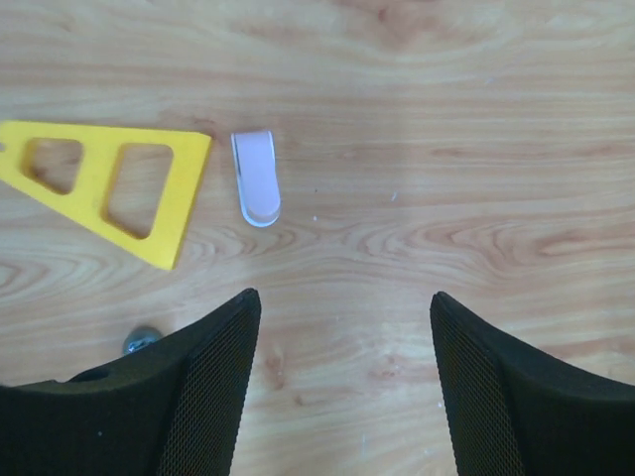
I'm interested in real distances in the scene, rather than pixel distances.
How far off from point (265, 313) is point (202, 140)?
0.13m

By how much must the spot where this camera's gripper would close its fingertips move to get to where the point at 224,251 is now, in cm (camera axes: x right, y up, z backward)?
(-7.6, 1.0, -16.7)

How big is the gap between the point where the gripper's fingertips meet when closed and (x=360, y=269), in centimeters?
18.4

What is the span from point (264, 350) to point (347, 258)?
0.306ft

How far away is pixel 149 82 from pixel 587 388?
31.8cm

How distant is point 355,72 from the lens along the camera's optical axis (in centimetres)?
32.6

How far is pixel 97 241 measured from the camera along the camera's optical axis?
304mm

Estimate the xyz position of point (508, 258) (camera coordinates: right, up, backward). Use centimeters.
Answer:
(16.1, -1.7, -34.9)

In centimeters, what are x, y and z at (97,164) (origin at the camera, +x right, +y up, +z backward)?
(-14.3, 4.8, -28.8)

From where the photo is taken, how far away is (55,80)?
29.7 centimetres

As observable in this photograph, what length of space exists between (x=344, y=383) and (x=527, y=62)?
0.993 ft

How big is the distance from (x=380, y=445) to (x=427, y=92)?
0.931 ft

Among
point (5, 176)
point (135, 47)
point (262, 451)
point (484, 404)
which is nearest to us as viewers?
point (484, 404)

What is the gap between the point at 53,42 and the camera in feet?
0.97

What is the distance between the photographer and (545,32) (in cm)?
34.8

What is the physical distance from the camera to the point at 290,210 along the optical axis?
1.057ft

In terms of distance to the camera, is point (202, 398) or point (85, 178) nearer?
point (202, 398)

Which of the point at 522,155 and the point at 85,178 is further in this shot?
the point at 522,155

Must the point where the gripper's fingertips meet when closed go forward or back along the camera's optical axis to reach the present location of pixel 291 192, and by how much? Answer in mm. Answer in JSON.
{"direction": "forward", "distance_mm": 173}

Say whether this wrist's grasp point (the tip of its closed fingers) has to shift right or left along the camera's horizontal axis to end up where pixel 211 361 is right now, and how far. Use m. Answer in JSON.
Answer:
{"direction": "left", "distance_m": 0.033}

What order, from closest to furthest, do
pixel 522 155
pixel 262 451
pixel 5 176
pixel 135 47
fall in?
pixel 5 176
pixel 135 47
pixel 262 451
pixel 522 155

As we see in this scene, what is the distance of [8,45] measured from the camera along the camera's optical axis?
11.49 inches

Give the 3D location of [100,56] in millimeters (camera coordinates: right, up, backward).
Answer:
(-147, 124, -300)

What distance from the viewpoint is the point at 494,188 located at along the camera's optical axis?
0.35 m

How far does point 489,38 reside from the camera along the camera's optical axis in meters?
0.34

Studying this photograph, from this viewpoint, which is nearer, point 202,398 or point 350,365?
point 202,398

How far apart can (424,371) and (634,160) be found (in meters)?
0.27
